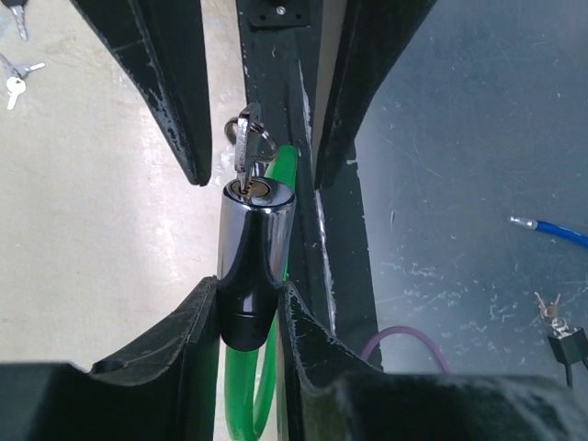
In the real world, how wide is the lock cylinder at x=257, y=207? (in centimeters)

Somewhere near 2.0 cm.

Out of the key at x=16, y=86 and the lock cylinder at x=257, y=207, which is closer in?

The lock cylinder is nearer the lens.

